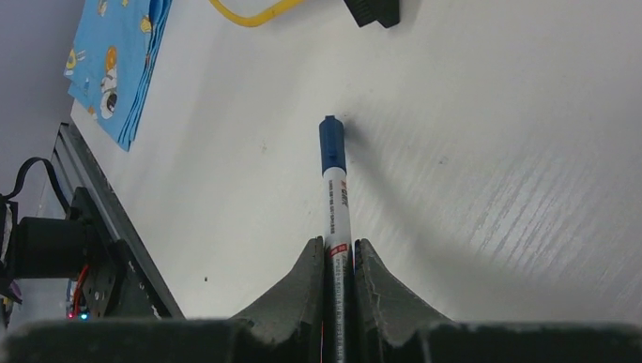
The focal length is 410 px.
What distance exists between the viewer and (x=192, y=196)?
0.318 m

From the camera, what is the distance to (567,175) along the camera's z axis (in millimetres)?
130

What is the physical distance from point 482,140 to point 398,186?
0.042 meters

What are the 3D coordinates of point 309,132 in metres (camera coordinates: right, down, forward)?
(-0.006, -0.027, 0.230)

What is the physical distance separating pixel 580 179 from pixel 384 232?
0.082 meters

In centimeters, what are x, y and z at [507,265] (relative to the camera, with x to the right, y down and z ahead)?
(6.7, 3.0, 13.9)

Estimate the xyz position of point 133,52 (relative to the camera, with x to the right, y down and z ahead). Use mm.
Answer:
(-196, -136, 444)

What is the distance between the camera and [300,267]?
11.1cm

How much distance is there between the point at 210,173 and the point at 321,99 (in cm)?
11.9

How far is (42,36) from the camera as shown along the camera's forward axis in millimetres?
618

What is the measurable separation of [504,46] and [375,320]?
0.127m

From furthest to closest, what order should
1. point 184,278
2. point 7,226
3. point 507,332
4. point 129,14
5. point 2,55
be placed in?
point 2,55 > point 129,14 > point 7,226 > point 184,278 > point 507,332

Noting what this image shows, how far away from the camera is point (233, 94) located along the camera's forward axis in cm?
29.8

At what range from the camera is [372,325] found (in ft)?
0.238

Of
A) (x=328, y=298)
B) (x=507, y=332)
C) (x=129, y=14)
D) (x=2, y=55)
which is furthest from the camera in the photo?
(x=2, y=55)

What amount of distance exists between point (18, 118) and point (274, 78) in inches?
22.53

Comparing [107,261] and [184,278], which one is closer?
[184,278]

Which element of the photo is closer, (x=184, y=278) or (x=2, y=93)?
(x=184, y=278)

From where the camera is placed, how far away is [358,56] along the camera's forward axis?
21.1 cm

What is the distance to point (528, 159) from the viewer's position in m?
0.140

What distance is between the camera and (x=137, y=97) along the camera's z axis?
1.415 ft

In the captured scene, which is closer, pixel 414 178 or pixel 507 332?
pixel 507 332

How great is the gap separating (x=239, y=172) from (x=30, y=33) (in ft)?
1.740
